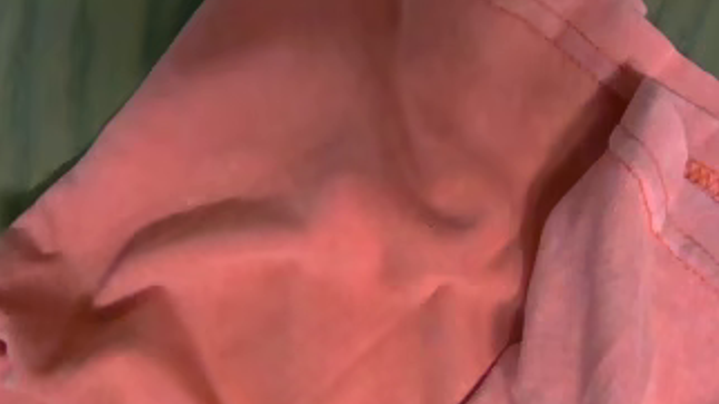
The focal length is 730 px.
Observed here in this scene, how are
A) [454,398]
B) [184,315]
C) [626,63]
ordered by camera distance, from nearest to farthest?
1. [626,63]
2. [454,398]
3. [184,315]

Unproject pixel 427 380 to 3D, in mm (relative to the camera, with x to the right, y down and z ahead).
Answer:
(21, 53, 211)

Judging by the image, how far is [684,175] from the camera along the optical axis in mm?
185

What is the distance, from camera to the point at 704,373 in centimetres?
19.0

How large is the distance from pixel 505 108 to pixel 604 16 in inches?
1.33

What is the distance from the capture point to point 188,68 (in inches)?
8.71

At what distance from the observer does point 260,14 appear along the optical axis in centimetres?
21.2

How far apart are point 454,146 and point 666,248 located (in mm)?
64

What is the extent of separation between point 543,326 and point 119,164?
137 mm

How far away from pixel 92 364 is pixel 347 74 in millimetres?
112

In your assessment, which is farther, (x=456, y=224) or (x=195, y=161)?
(x=195, y=161)

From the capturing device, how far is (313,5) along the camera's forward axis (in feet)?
0.681

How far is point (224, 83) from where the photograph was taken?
0.218 metres

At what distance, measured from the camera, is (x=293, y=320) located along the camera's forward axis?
0.724ft

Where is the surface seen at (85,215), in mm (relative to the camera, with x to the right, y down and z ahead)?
(-85, 5, 234)

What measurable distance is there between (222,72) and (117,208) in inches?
2.18

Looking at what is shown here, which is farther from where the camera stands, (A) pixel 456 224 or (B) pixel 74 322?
(B) pixel 74 322

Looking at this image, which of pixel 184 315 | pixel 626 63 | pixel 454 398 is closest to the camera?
pixel 626 63

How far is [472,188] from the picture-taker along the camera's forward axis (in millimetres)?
201

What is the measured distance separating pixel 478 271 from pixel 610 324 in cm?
4.0

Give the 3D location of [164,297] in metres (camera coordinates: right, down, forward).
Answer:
(-0.060, 0.030, 0.229)

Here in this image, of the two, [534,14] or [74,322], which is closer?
[534,14]

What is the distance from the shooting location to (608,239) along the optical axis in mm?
178
